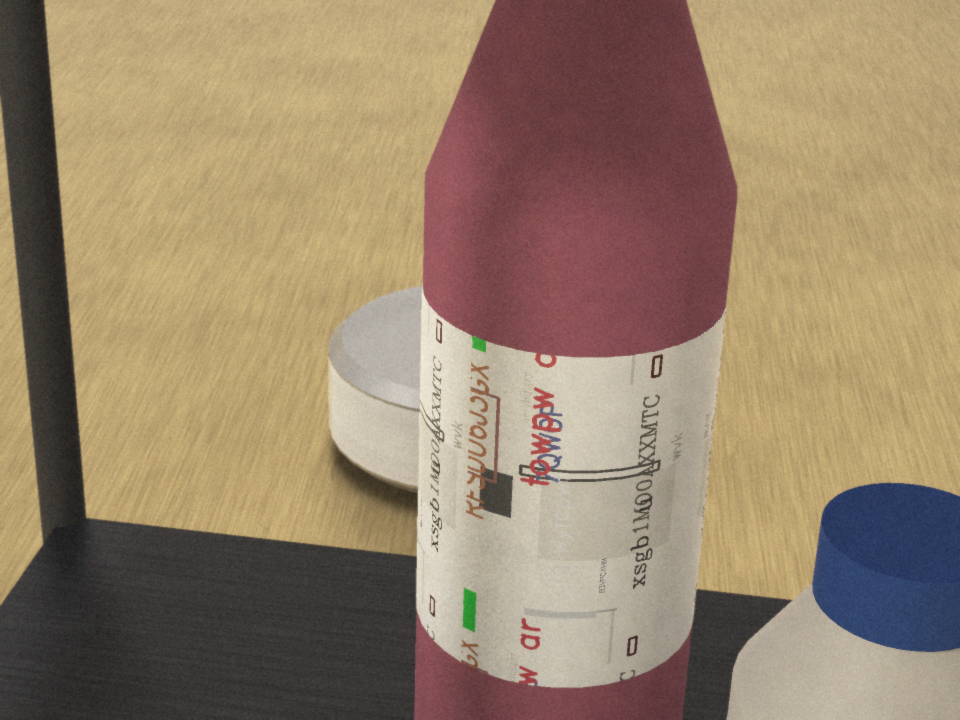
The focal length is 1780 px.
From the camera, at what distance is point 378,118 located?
82.4 cm

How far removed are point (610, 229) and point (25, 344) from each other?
0.657ft

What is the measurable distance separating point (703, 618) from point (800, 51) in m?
0.550

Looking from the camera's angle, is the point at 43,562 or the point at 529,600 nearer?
the point at 529,600

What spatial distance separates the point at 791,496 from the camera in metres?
0.536

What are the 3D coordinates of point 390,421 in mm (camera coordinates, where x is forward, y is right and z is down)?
(519, -26, 18)

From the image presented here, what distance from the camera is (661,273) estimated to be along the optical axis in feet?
1.052

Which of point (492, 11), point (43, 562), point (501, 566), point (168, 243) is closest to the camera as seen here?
point (492, 11)

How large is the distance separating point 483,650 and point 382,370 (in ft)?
0.578

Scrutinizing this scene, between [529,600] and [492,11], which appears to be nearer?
[492,11]

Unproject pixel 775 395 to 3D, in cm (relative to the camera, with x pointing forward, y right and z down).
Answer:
(59.3, 9.9, 1.2)

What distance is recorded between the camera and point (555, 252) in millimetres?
316

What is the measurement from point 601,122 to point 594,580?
0.092 meters

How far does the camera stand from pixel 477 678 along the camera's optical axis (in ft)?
1.195

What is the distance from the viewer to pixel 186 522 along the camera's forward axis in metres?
0.512

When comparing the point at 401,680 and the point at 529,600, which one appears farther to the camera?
the point at 401,680

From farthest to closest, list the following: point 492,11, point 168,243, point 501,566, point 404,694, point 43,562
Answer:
point 168,243 > point 43,562 > point 404,694 > point 501,566 > point 492,11

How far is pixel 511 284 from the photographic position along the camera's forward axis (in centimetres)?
32.1

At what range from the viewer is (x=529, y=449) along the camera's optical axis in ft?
1.099

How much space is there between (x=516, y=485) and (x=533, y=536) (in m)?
0.011

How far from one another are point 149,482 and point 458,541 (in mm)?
201

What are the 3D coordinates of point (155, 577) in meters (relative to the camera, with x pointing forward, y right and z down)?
(0.459, -0.084, 0.056)

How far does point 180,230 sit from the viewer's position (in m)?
0.700
